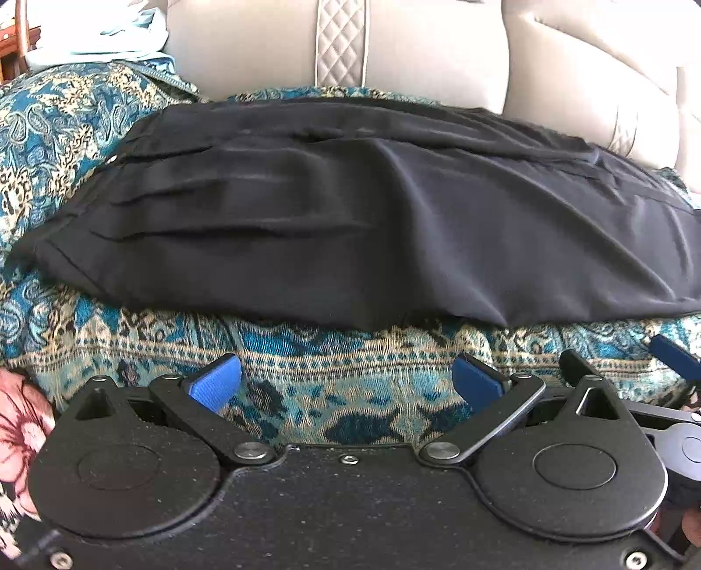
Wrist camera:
**how far away is the point at [334, 129] from the camera in this shot**
That's 28.3 centimetres.

**Depth to the black pants @ [351, 211], please.**
The depth is 21.2 centimetres.

**How far is the point at [126, 332] from where the picture was taken?**
Depth: 15.8 centimetres.

**How long would a straight line from the point at [334, 129] to the black pants @ [351, 211] be?**
It comes to 11.9 centimetres.

**I want to know how far the point at [136, 349] is from the camera.**
The depth is 15.3 centimetres.

